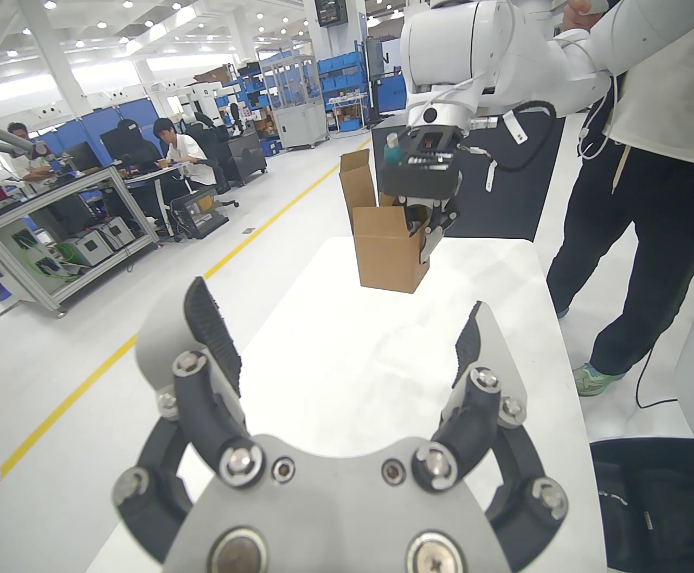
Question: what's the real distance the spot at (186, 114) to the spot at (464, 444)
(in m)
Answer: Just about 4.86 meters.

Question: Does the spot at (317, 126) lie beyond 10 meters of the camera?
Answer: no

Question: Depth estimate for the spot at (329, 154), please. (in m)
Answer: Somewhere near 4.70 meters.

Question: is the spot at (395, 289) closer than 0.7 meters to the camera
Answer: yes

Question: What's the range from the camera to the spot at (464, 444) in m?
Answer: Maybe 0.06 meters.

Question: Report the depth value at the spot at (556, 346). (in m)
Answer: About 0.43 meters from the camera.

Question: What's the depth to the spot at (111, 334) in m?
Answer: It's 1.81 meters away.

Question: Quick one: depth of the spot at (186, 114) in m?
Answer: About 3.57 meters.

